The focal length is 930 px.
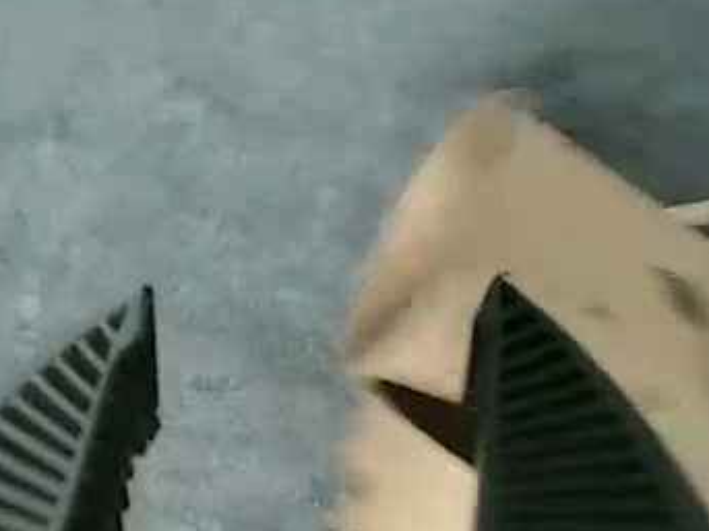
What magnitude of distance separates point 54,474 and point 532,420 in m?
0.05

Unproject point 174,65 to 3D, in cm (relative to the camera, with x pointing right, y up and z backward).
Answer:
(-5.2, 5.8, -26.5)

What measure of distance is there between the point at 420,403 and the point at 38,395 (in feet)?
0.35

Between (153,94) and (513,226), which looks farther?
(153,94)

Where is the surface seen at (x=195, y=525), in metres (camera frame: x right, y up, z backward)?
(-0.044, -0.071, -0.261)

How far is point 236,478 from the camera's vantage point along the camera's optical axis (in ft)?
0.85

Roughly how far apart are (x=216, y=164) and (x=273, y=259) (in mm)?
32

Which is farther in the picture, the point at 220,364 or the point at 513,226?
the point at 220,364

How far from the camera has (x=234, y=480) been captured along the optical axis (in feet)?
0.85

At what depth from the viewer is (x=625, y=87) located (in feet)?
0.85

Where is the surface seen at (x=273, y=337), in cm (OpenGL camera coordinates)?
(-2.2, -2.0, -26.1)

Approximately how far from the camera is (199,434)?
0.26m

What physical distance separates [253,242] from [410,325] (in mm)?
82

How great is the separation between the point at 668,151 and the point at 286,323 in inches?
4.41

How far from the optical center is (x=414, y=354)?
0.637 ft

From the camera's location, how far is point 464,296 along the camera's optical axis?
0.19 m

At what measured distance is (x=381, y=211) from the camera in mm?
261

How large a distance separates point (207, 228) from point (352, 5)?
0.08 meters

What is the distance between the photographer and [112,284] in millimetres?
264

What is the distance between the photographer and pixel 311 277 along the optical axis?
0.26 meters

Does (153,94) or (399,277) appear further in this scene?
(153,94)
